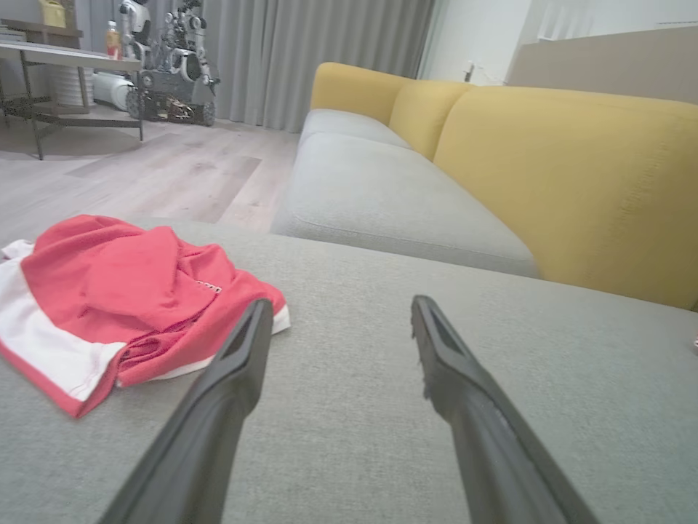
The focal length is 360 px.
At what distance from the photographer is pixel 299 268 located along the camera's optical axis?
408 millimetres

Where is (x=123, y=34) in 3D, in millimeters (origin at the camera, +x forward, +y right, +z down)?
(2841, -1839, -1857)

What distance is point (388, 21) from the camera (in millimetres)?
3301

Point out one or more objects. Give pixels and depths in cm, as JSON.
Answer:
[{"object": "yellow backrest", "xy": [602, 182], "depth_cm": 68.5}, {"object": "table", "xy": [49, 54], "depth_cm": 149.5}]

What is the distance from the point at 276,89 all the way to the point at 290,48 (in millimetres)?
374

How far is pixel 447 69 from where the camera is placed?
8.548 ft

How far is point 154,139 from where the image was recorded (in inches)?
90.39

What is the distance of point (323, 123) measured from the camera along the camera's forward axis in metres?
1.96

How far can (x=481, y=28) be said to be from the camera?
212.3cm

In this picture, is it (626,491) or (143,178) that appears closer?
(626,491)

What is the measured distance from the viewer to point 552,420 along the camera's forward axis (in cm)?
27.2

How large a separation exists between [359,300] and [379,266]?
10.2 cm

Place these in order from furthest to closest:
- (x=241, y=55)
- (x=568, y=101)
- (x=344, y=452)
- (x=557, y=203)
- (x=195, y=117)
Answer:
(x=241, y=55) > (x=195, y=117) > (x=568, y=101) > (x=557, y=203) > (x=344, y=452)

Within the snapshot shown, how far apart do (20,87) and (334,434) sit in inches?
119.87

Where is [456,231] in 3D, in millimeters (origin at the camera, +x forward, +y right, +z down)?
(742, 221, -63)

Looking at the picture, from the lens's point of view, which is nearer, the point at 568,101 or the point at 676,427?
the point at 676,427

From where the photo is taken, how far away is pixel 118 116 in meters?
2.65

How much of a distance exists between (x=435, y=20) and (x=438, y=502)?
12.226ft
